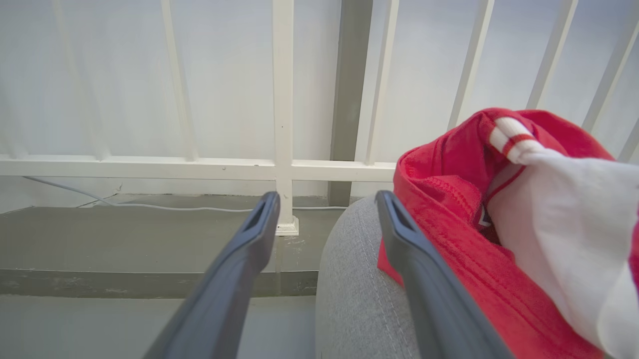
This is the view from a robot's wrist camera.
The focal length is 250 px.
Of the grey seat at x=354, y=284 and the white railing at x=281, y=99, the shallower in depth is the grey seat.
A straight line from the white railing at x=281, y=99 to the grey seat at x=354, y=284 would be 40.5 centimetres long.
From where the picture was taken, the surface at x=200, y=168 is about 55.0 centimetres away.
